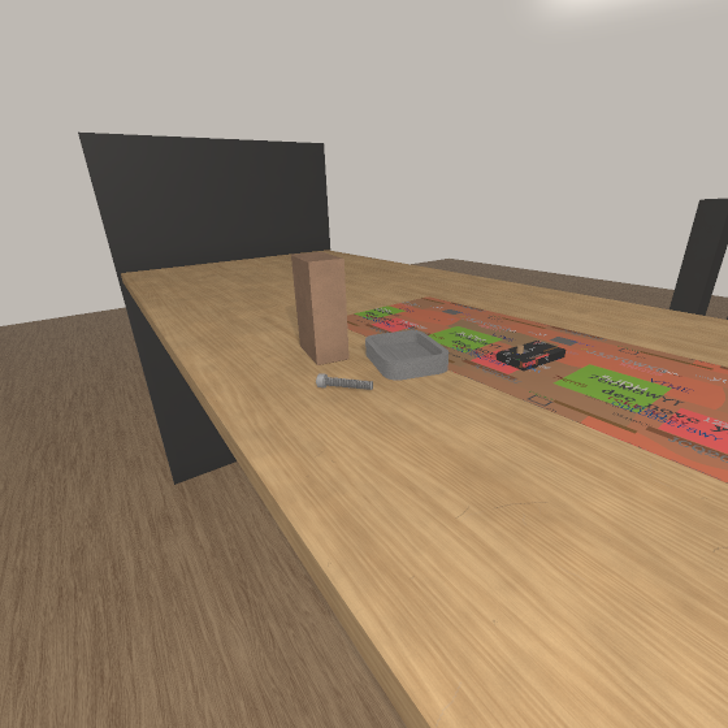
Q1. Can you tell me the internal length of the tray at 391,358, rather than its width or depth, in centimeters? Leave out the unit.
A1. 9

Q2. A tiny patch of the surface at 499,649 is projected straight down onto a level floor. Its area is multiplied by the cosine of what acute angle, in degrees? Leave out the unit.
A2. 0

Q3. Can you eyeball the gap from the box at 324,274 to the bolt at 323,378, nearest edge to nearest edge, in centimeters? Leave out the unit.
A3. 5

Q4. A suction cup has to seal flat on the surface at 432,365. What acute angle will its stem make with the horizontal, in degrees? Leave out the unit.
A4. 1

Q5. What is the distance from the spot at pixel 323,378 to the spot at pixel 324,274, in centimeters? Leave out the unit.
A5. 12

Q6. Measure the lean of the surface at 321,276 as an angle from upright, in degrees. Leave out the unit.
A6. 0

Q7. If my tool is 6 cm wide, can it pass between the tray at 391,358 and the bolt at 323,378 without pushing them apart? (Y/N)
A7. N

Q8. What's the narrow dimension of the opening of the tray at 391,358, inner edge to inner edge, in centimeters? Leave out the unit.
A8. 7

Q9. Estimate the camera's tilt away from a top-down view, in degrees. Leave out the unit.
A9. 67

